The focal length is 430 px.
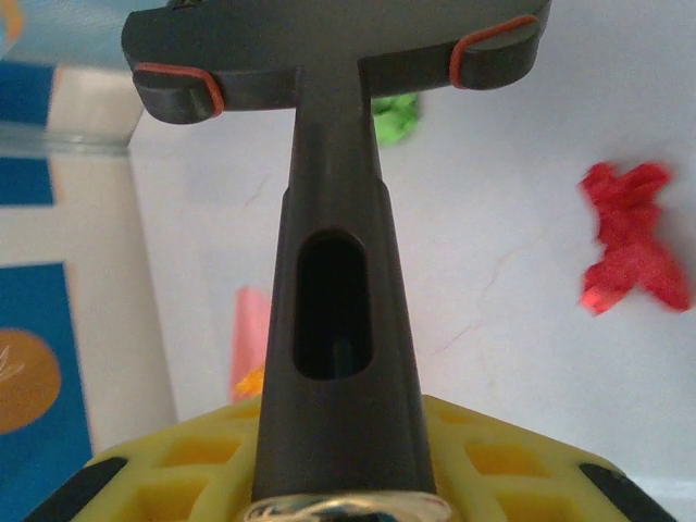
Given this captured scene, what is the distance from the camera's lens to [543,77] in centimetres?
22.0

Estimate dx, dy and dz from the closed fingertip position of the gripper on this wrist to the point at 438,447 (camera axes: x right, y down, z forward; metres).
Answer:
(0.014, -0.003, -0.025)

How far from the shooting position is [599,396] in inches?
8.37

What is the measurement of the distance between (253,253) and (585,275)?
0.35 meters

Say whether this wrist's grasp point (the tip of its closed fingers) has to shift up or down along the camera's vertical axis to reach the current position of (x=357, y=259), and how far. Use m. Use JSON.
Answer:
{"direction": "up", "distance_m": 0.034}

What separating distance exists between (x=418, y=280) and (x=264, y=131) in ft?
0.80

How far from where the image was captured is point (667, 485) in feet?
0.64

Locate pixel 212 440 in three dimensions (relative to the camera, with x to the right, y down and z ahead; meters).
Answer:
(-0.023, 0.030, 0.072)

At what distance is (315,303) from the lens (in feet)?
0.23

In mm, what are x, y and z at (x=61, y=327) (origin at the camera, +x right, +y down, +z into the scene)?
(-500, 117, 743)

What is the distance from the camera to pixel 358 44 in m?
0.12

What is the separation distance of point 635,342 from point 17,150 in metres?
0.96

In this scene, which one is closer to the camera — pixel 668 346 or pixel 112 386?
pixel 668 346

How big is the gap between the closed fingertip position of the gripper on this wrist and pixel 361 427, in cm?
4.0

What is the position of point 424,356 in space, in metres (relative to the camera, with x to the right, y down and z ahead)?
(0.055, 0.067, 0.300)

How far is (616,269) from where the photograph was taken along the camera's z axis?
18.3 cm

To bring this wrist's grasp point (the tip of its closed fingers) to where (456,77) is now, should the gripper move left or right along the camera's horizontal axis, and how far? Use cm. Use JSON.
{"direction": "right", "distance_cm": 3.0}

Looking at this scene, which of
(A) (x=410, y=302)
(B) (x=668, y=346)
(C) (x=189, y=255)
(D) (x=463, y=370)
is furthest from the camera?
(C) (x=189, y=255)

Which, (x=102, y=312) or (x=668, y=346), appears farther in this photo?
(x=102, y=312)

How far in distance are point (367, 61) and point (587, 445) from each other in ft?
0.71

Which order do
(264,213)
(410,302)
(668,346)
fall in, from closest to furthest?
(668,346) → (410,302) → (264,213)

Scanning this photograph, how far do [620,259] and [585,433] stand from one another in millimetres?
99

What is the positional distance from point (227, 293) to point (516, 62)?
0.48 metres

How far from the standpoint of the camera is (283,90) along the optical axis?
0.408 ft

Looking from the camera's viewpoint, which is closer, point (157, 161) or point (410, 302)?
point (410, 302)

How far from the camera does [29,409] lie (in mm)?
686

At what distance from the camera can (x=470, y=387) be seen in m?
0.27
